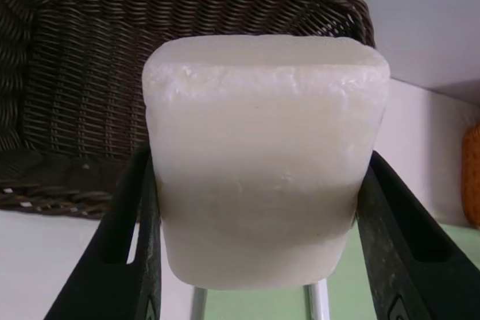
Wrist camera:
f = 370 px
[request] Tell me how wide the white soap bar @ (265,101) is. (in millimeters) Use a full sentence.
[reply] The true width of the white soap bar @ (265,101) is 62 mm.
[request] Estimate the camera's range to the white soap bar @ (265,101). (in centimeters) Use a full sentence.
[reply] The white soap bar @ (265,101) sits 9.5 cm from the camera.
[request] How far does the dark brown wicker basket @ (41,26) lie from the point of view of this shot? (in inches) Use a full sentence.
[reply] From where the picture was taken, the dark brown wicker basket @ (41,26) is about 12.0 in away.
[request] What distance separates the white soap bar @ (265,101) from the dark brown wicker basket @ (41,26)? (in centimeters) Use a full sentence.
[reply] The direct distance between the white soap bar @ (265,101) and the dark brown wicker basket @ (41,26) works out to 28.3 cm.
